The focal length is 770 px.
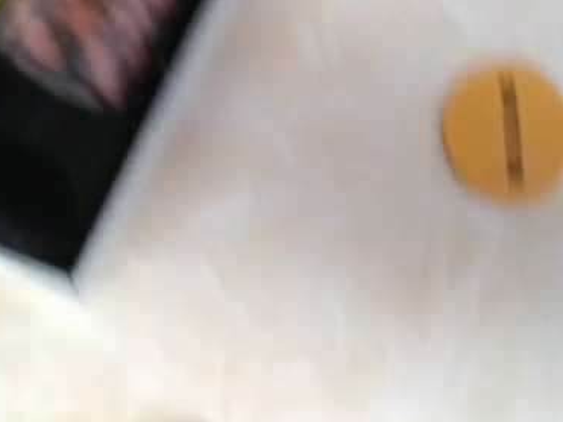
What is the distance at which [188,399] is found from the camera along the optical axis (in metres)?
0.227

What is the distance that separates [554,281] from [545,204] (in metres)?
0.027

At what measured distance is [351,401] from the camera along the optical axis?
23.9 cm

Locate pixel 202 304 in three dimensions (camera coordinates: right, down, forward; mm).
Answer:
(-23, 28, 229)

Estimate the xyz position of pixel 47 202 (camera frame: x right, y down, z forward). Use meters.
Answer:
(-0.060, -0.002, 0.192)

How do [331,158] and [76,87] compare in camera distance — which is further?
[331,158]

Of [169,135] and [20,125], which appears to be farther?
[169,135]

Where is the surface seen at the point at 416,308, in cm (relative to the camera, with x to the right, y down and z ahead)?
(4.3, 3.1, 24.6)

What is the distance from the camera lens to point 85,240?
7.45 inches

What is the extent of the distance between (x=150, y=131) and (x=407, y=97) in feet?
0.305

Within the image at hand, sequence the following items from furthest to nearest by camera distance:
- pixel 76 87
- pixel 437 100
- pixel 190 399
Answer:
pixel 437 100 > pixel 190 399 > pixel 76 87

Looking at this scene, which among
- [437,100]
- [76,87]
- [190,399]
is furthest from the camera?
[437,100]

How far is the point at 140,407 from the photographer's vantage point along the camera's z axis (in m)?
0.223

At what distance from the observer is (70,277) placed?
0.615 feet

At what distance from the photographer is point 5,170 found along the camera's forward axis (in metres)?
0.191

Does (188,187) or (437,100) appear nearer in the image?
(188,187)

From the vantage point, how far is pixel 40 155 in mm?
195

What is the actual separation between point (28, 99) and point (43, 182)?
2.4 centimetres

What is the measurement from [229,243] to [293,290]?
2.4cm

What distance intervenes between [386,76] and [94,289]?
0.370 ft

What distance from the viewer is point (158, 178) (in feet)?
0.745

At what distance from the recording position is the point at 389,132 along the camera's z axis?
0.246 metres

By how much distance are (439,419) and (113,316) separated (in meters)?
0.109
